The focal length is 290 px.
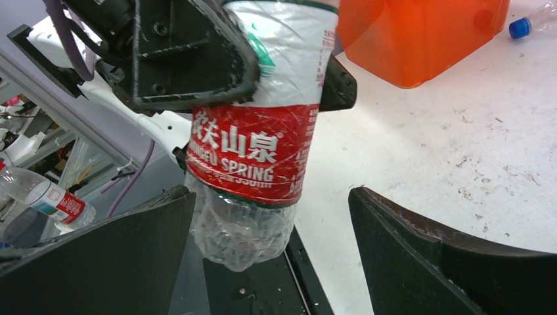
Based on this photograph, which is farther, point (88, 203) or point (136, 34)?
point (88, 203)

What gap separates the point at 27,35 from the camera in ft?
1.212

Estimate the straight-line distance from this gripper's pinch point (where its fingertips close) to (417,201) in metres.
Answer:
0.318

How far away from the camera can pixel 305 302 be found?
37.2 cm

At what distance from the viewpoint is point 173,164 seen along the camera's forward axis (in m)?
0.699

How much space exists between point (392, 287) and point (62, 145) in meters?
1.343

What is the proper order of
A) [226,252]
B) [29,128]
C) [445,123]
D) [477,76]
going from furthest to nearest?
[29,128], [477,76], [445,123], [226,252]

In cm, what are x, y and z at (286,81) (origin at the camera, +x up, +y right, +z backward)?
(2.8, 0.3, -10.4)

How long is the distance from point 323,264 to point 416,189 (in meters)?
0.169

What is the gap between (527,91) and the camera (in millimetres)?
430

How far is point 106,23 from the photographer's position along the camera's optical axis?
0.653ft

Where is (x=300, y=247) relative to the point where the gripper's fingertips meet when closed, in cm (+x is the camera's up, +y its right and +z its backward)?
(-11.7, 3.9, -27.8)

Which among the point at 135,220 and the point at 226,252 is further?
the point at 226,252

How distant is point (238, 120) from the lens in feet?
0.364

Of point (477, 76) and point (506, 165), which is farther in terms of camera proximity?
point (477, 76)

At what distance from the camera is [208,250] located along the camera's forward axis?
0.491 ft

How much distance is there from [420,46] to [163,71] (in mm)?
470

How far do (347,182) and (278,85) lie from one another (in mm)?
382

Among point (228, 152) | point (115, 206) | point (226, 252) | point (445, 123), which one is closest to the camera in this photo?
point (228, 152)

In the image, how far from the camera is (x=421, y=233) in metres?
0.085

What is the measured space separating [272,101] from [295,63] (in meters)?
0.016

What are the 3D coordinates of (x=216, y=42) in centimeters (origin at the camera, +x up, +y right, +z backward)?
(4.2, -2.2, -10.5)

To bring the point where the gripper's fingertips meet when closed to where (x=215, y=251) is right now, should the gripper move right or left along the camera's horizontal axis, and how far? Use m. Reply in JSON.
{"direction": "left", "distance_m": 0.029}

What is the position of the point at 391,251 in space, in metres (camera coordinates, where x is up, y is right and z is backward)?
(-0.033, 0.040, -0.099)

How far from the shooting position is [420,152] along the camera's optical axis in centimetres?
44.1

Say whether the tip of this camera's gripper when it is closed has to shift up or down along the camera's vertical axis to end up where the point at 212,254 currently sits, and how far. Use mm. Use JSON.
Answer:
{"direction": "down", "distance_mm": 33}

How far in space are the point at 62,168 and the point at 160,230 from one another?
1342 millimetres
